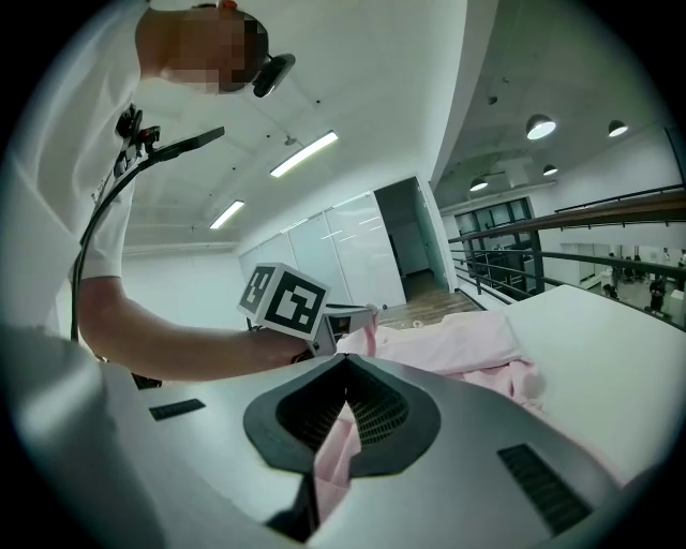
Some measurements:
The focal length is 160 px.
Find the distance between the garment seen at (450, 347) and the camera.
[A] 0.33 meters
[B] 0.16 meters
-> A
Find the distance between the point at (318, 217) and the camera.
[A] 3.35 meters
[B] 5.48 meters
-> A
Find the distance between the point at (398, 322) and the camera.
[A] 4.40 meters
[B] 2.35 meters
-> B
